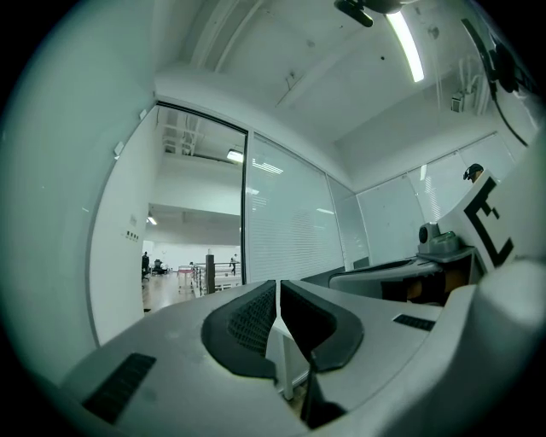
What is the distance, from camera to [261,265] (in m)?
0.84

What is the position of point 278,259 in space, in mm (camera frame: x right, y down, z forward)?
(32, 307, 940)

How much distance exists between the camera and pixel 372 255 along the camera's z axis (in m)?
2.10

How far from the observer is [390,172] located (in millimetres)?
1894

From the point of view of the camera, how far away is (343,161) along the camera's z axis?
2.67 metres

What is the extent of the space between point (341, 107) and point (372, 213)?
218.9cm

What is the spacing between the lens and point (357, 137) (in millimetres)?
2399

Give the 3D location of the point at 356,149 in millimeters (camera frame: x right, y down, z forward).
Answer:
(1861, -1558, 2448)

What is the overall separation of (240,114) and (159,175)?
86.82 inches

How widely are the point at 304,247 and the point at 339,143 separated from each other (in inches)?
119.69

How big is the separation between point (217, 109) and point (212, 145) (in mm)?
1725

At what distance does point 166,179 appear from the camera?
213.1cm

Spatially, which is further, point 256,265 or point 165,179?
point 165,179

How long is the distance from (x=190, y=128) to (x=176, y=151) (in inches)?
29.79

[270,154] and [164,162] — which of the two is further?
[164,162]

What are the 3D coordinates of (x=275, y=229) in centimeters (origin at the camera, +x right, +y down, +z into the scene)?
(0.6, 8.6, 99.4)

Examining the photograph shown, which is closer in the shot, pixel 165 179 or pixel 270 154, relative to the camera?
pixel 270 154

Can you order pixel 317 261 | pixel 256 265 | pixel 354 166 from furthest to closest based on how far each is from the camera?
pixel 354 166 → pixel 317 261 → pixel 256 265

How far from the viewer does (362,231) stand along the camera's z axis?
2140mm

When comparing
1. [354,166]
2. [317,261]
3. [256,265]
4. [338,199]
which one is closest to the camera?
[256,265]

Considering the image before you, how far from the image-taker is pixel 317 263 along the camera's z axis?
3.891ft

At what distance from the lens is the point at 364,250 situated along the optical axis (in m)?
2.00

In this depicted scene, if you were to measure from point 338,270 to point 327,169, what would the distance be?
1.50m
